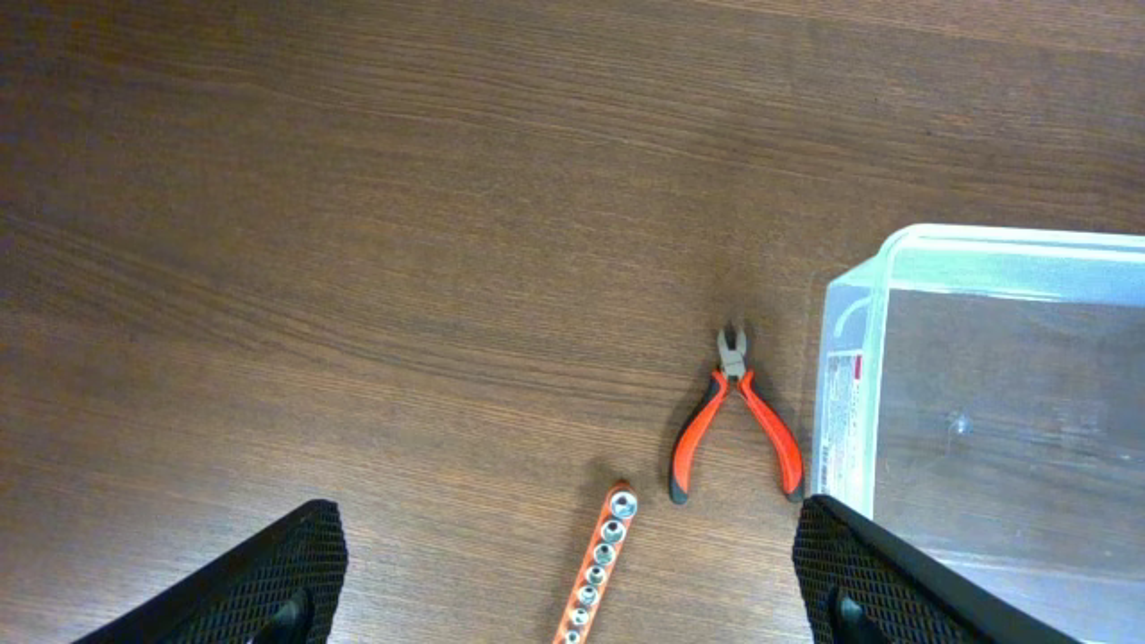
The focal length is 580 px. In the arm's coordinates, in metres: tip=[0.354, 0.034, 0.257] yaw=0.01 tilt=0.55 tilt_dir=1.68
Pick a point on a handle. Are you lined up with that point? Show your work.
Handle: pixel (702, 417)
Spot straight below the gripper: (599, 417)
Offset right in the picture ≈ 0.061 m
Offset up in the picture ≈ 0.001 m
Picture right, in the arm's axes = (cos(yaw), sin(yaw)) = (cos(0.01), sin(0.01)) = (1.000, 0.010)
Picture up, in the arm's axes = (-sin(yaw), cos(yaw)) = (-0.010, 1.000)
Move = offset right · picture right + offset up · picture up = 0.061 · (1.000, 0.010) + 0.001 · (-0.010, 1.000) = (0.061, 0.002) m
Target = tip + move = (0.354, 0.034) + (0.061, 0.002) = (0.415, 0.036) m
Distance to move = √(0.061² + 0.002²) = 0.061 m
Lined up (within 0.02 m)? 0.061 ≥ 0.02, so no
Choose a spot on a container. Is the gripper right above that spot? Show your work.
Container: pixel (979, 446)
Spot straight below the gripper: (599, 417)
Offset right in the picture ≈ 0.230 m
Offset up in the picture ≈ -0.015 m
Picture right, in the arm's axes = (cos(yaw), sin(yaw)) = (cos(0.01), sin(0.01)) = (1.000, 0.010)
Picture up, in the arm's axes = (-sin(yaw), cos(yaw)) = (-0.010, 1.000)
Move = offset right · picture right + offset up · picture up = 0.230 · (1.000, 0.010) + (-0.015) · (-0.010, 1.000) = (0.230, -0.013) m
Target = tip + move = (0.354, 0.034) + (0.230, -0.013) = (0.584, 0.021) m
Distance to move = √(0.230² + (-0.013)²) = 0.230 m
Lined up (within 0.02 m)? 0.230 ≥ 0.02, so no
